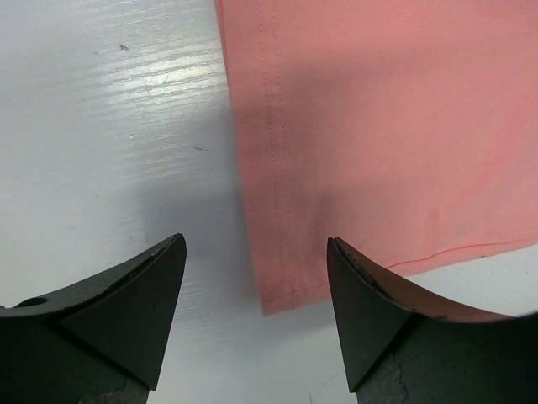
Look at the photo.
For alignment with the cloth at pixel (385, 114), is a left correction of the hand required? No.
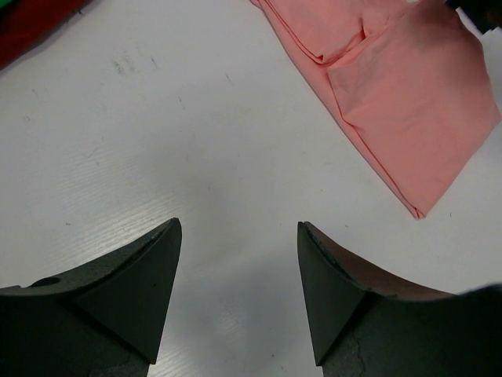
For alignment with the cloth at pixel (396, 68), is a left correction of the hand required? No.
